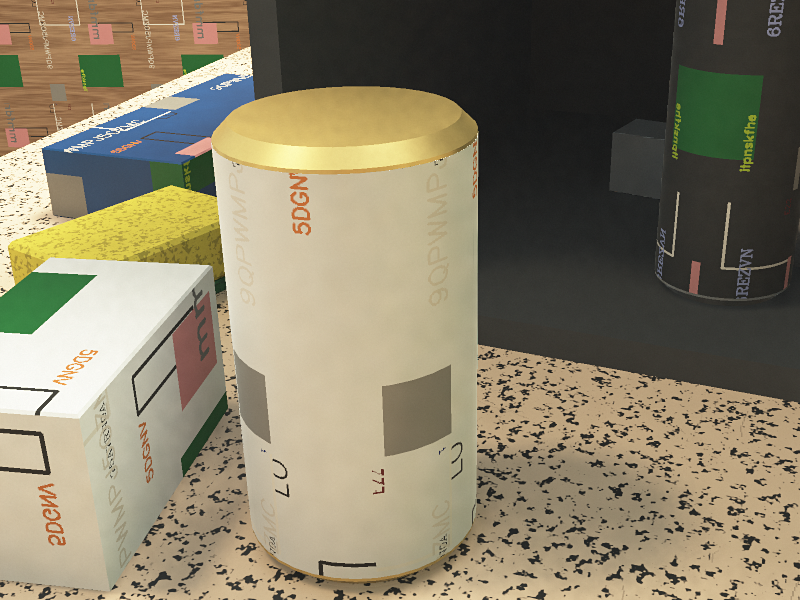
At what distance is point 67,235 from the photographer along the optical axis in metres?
0.441

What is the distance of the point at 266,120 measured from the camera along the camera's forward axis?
0.834ft

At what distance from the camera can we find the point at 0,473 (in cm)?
27.1

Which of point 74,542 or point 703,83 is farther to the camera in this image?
point 703,83

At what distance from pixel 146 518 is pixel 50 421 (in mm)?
55

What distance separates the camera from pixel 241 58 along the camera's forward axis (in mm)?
920

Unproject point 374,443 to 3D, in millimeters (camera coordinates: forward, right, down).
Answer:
(260, -6, 36)

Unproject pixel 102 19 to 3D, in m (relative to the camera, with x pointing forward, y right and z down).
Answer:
(3.123, -0.890, -0.839)

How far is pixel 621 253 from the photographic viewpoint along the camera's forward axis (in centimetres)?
45.7

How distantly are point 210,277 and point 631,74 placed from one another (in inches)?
15.42

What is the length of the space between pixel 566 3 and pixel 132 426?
45.7 centimetres

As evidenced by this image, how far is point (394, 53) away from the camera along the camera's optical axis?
486 mm

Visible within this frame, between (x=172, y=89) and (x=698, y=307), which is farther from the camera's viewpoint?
(x=172, y=89)

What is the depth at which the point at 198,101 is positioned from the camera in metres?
0.624

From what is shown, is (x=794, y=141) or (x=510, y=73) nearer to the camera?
(x=794, y=141)

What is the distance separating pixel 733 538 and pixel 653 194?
0.255 m

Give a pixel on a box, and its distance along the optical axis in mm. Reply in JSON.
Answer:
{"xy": [100, 410], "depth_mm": 270}

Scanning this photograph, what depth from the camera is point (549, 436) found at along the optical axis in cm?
34.7
